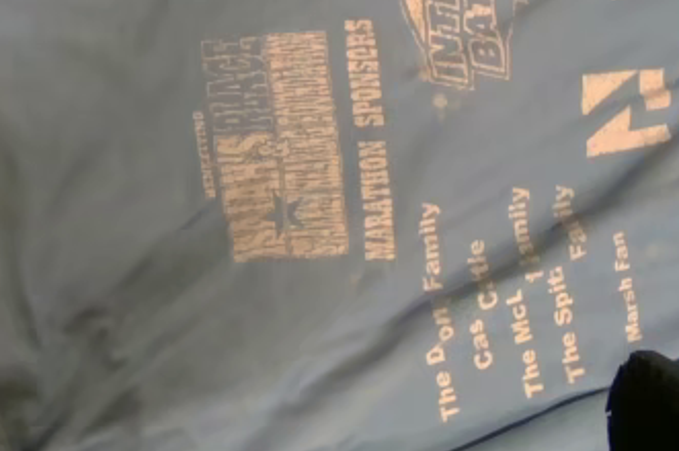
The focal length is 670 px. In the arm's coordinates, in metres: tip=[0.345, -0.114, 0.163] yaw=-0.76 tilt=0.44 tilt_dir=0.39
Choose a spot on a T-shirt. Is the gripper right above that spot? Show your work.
T-shirt: pixel (388, 87)
Where the gripper would land: (217, 202)
Offset right in the picture ≈ 0.066 m
Offset up in the picture ≈ 0.046 m
Picture right, in the arm's axes = (cos(yaw), sin(yaw)) = (cos(-0.76), sin(-0.76)) = (0.725, -0.689)
Picture up, in the arm's axes = (-sin(yaw), cos(yaw)) = (0.689, 0.725)
Move = offset right × picture right + offset up × picture up = 0.066 × (0.725, -0.689) + 0.046 × (0.689, 0.725) = (0.080, -0.012) m
New position = tip + move = (0.345, -0.114) + (0.080, -0.012) = (0.425, -0.126) m
Distance to move = √(0.080² + (-0.012)²) = 0.081 m
Lined up (within 0.02 m)? 0.081 ≥ 0.02, so no
